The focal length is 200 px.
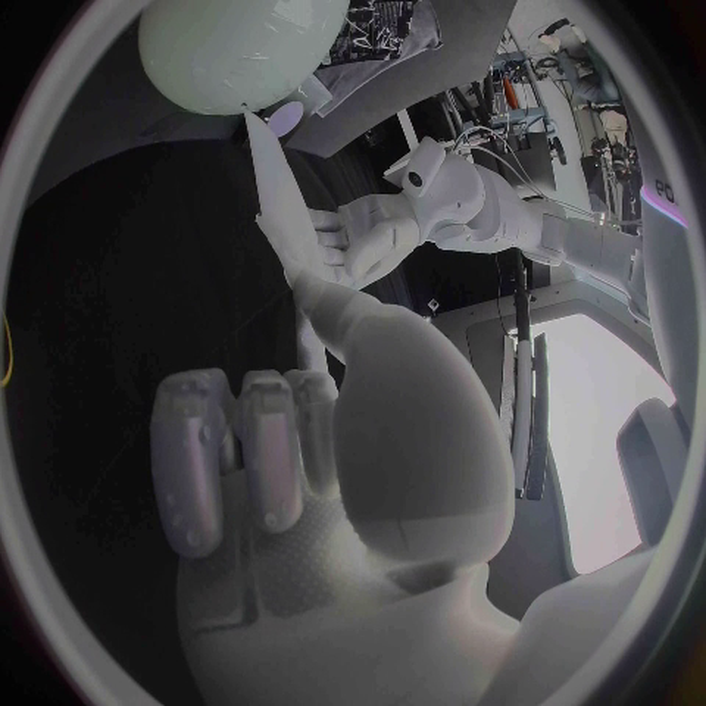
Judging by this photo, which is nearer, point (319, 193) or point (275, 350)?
point (275, 350)

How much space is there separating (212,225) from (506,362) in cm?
97.8

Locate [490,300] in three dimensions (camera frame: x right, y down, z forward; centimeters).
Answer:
(220.9, -64.2, 255.8)

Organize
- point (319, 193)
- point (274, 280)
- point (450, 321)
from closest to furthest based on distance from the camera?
1. point (274, 280)
2. point (319, 193)
3. point (450, 321)

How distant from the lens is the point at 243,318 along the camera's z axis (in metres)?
0.633

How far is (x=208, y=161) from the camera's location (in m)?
0.479

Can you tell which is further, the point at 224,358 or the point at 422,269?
the point at 422,269

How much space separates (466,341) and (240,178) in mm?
2546

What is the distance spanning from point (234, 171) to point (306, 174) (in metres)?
0.575

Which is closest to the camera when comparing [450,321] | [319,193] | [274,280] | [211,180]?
[211,180]

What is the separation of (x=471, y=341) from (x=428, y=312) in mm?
965

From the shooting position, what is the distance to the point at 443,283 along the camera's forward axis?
275.4 cm

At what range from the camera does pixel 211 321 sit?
525mm

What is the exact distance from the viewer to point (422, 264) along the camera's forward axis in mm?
2735

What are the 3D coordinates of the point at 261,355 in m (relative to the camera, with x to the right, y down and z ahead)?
(-0.320, 0.008, 0.690)

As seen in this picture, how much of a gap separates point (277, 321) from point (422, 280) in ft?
8.652

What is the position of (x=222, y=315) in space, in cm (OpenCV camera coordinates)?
(-40.4, -9.6, 56.2)

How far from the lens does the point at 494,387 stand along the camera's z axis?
157.6cm

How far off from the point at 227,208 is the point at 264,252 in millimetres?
207

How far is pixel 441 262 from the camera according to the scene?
2633 millimetres

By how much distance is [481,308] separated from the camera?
8.333ft

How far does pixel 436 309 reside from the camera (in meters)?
2.944

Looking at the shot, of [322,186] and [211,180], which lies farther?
[322,186]
